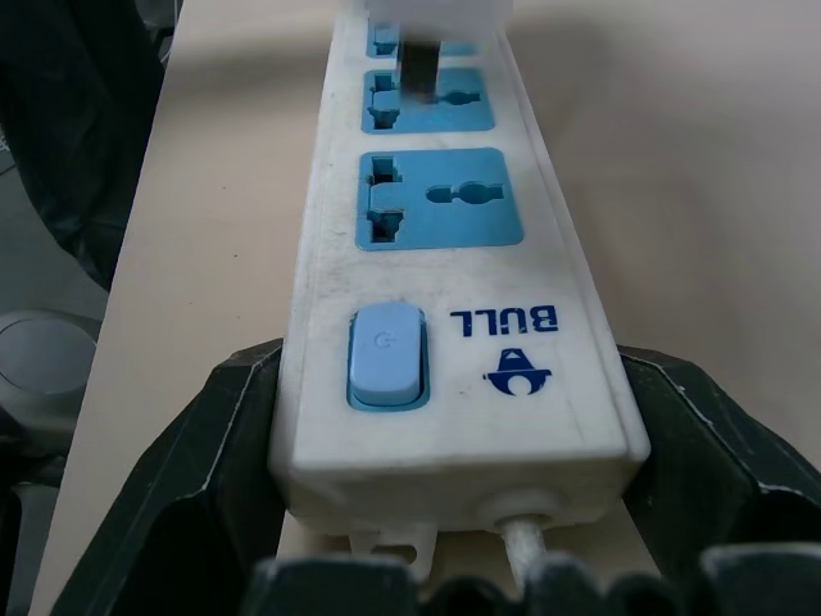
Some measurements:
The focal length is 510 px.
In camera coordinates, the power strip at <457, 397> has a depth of 7.5 cm.
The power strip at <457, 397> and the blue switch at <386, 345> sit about 1.3 cm from each other.
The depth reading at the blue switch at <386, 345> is 7.8 cm.
